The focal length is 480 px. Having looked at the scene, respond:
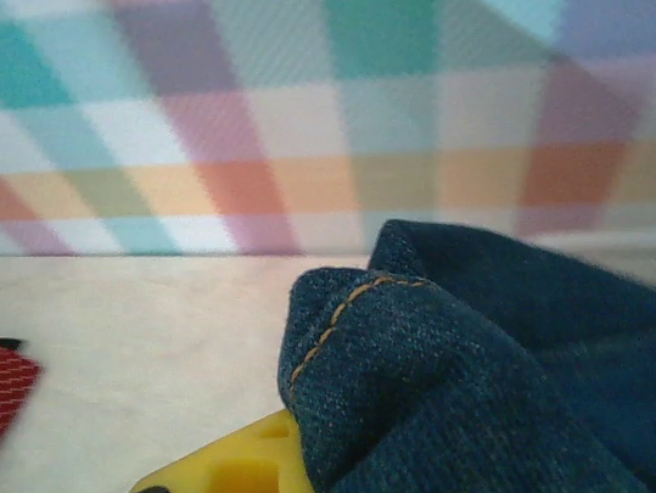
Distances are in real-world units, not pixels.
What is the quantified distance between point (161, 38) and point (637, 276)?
0.520m

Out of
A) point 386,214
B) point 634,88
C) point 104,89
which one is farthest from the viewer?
point 386,214

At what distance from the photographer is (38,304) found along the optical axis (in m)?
0.663

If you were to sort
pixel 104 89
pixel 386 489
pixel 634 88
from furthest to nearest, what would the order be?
pixel 104 89 → pixel 634 88 → pixel 386 489

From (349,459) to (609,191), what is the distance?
0.523m

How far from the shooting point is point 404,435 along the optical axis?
6.4cm

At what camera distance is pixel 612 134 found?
1.440 feet

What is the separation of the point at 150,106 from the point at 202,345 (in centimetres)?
28.2

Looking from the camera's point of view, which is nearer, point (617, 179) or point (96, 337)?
point (617, 179)

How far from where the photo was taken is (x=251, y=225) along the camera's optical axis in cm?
60.6

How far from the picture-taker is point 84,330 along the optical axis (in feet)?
2.046

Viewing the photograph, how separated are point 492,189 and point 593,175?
0.319ft

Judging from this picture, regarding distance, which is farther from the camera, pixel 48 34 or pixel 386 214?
pixel 386 214

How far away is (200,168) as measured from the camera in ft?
1.753

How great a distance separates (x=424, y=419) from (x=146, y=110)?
1.573 feet

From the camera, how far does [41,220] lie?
0.650 m

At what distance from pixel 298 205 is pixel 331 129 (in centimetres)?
12.2

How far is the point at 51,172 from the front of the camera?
1.859 feet

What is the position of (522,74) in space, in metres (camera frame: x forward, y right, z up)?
(0.401, 0.163, 0.143)

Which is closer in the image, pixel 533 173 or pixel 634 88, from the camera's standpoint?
pixel 634 88

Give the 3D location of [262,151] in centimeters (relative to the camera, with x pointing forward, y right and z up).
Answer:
(50.3, -6.9, 9.9)

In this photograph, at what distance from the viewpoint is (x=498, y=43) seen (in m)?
0.381

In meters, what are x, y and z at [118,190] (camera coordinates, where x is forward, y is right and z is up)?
(0.580, -0.256, 0.068)
